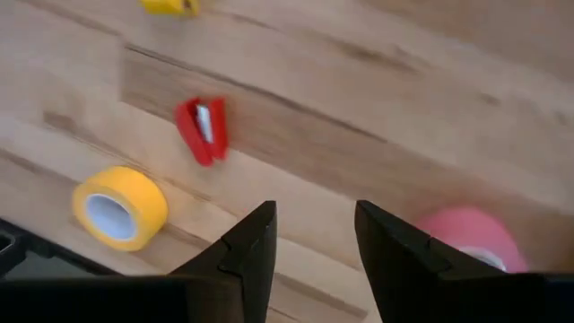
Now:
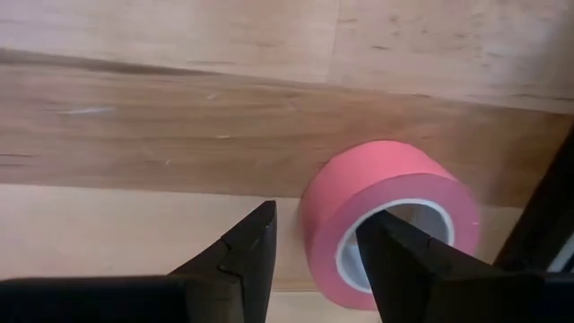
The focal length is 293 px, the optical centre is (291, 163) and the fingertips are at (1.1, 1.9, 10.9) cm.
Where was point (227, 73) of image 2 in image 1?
[404, 145]
